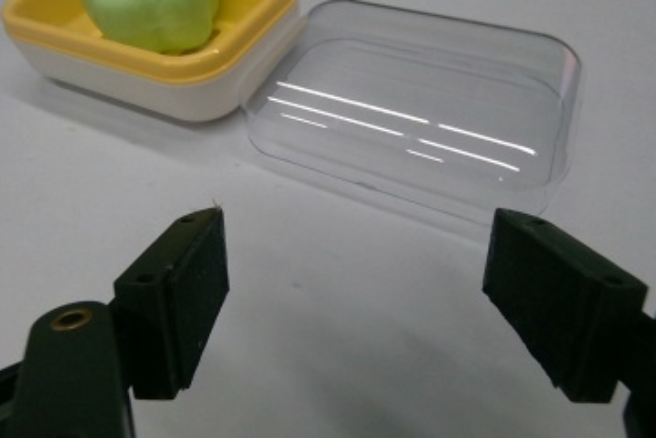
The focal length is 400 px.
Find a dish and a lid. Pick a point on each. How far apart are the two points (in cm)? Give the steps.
Dish: pixel (144, 77), depth ≈ 16.3 cm
Lid: pixel (420, 110), depth ≈ 18.2 cm
Gap in the image plane ≈ 11.8 cm
Depth gap = 18.2 − 16.3 = 1.9 cm
Straight-line distance = √(gap in the image plane² + depth gap²) = √(11.8² + 1.9²) = 12.0 cm
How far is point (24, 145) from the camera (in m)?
0.186
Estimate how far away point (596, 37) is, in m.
0.207
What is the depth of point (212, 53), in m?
0.158
